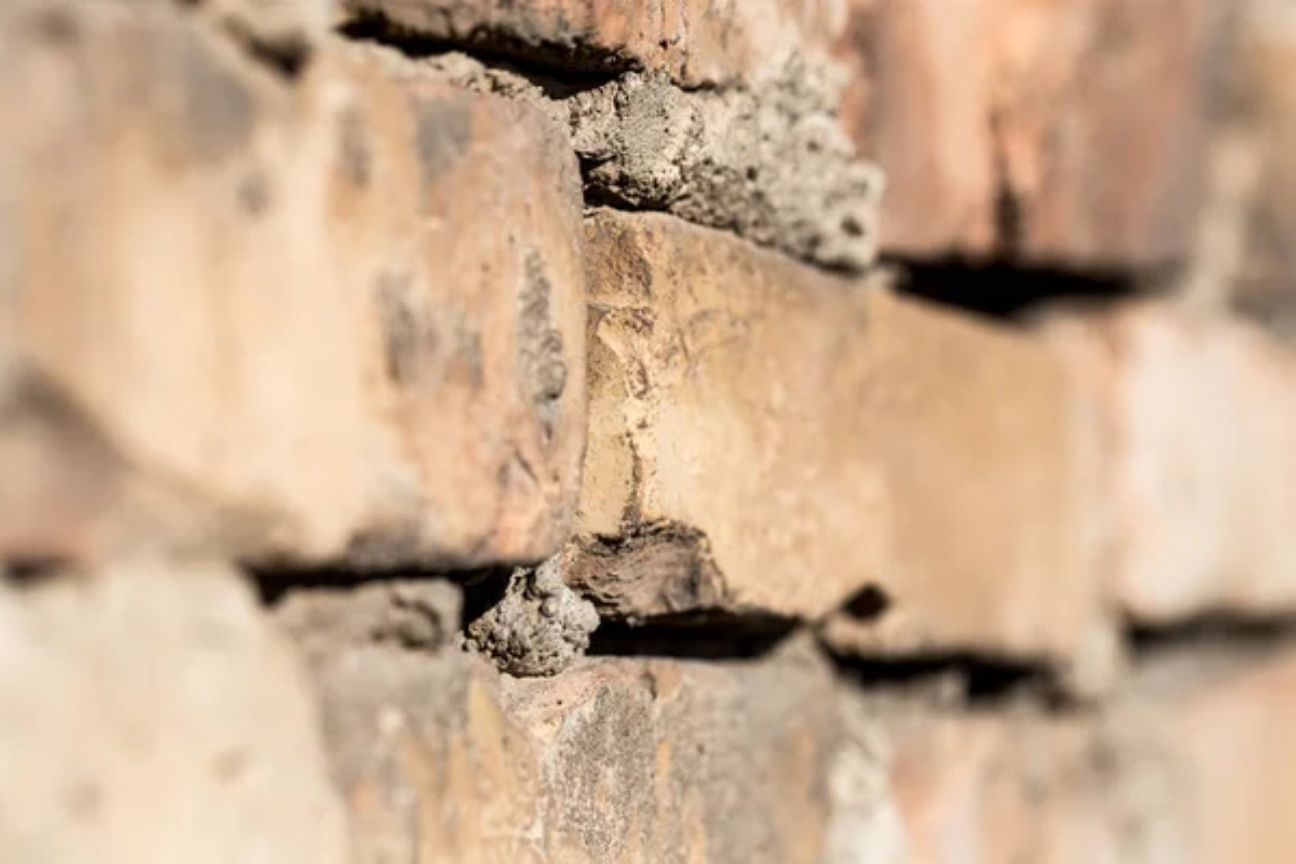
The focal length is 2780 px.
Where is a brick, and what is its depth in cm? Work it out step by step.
Location: (821, 454)
Opposite edges: (592, 355), (1094, 584)
Span in the image = sqrt((1094 - 592)^2 + (584 - 355)^2) = 552 px
Actual span ≈ 9.4 cm
Depth = focal length * actual span / span in the image = 2780 * 9.4 / 552 = 47.3 cm
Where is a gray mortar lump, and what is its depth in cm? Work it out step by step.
Location: (713, 154)
Opposite edges: (433, 63), (878, 206)
Span in the image = sqrt((878 - 433)^2 + (206 - 63)^2) = 467 px
Actual span ≈ 7.6 cm
Depth = focal length * actual span / span in the image = 2780 * 7.6 / 467 = 45.2 cm
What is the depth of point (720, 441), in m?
0.442
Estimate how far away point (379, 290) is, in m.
0.359
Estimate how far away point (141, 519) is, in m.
0.329
